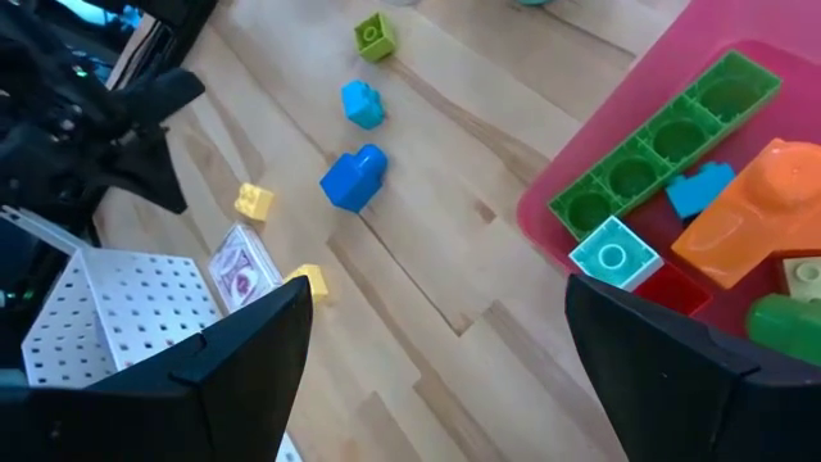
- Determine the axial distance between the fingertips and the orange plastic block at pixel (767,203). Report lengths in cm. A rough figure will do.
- ~7 centimetres
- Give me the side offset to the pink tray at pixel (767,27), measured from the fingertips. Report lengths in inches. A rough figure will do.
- right by 8 inches
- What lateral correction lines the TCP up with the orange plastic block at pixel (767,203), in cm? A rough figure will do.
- right by 14 centimetres
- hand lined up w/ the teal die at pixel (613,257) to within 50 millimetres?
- no
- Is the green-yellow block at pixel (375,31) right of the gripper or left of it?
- left
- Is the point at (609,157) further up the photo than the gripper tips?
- yes
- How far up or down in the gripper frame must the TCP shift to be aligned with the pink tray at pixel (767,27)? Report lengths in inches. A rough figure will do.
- up by 3 inches
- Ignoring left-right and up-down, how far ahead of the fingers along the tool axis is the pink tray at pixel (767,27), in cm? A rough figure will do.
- ~18 centimetres
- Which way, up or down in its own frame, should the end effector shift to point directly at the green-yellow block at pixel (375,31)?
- up
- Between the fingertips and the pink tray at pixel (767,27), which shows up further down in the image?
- the fingertips
